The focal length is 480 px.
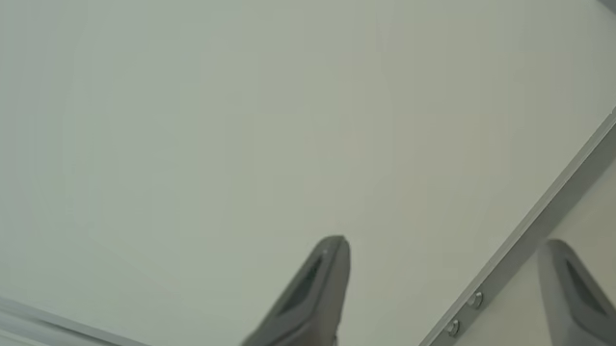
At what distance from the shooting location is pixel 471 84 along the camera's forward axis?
2.158 ft

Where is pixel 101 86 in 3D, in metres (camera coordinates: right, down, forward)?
(-0.271, -0.115, 0.731)

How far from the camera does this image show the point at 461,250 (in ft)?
2.565

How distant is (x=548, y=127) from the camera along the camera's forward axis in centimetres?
66.8

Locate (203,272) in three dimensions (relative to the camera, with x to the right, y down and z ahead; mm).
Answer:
(-171, 171, 857)

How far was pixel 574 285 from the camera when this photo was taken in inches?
3.26

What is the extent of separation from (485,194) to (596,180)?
190 millimetres

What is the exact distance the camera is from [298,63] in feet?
2.239

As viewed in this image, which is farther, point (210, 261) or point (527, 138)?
point (210, 261)

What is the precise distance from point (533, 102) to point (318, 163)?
338 mm

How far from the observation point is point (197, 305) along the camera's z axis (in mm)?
890

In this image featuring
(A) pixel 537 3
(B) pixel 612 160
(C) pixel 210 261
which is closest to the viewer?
(A) pixel 537 3

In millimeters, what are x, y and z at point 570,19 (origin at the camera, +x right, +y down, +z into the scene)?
(355, -215, 599)

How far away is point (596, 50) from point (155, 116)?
0.634m

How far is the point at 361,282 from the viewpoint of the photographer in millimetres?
829

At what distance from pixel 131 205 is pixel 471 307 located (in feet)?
2.072

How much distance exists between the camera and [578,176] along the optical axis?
72.7 cm

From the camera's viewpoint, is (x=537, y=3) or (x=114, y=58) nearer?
(x=537, y=3)

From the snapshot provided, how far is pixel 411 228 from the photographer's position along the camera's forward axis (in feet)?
2.538

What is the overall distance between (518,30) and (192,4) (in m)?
0.430

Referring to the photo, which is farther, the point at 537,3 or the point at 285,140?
the point at 285,140

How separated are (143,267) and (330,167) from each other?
36.9 centimetres

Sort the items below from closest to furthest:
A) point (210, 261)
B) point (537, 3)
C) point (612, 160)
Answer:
1. point (537, 3)
2. point (612, 160)
3. point (210, 261)
